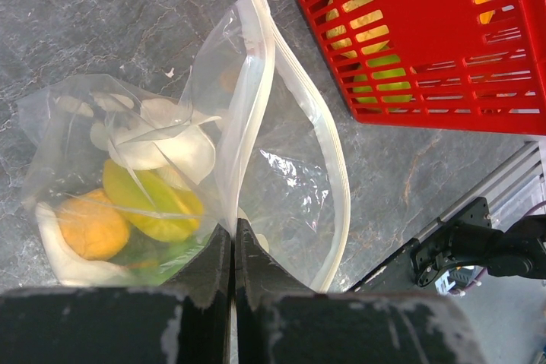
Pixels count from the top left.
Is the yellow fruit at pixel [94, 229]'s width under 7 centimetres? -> yes
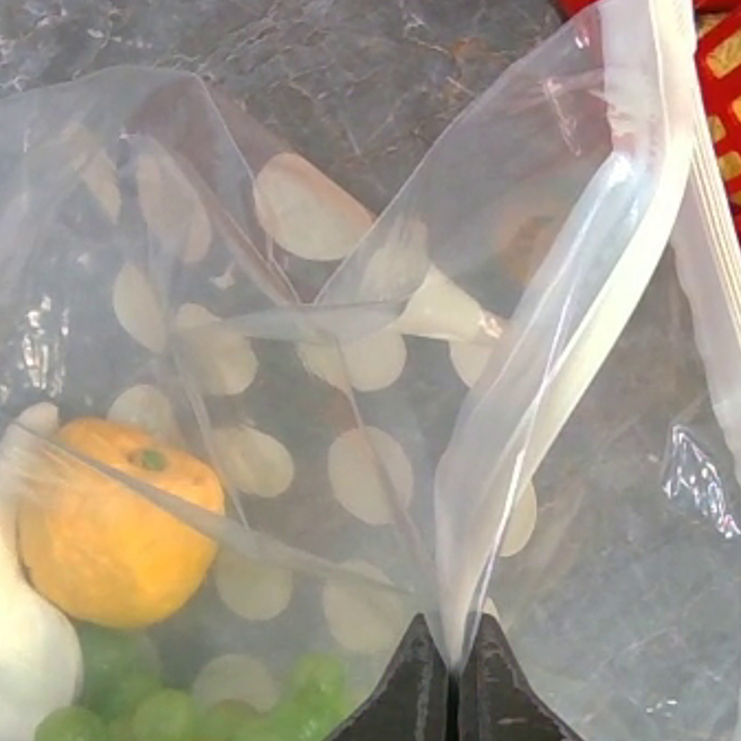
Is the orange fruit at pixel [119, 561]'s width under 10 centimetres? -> yes
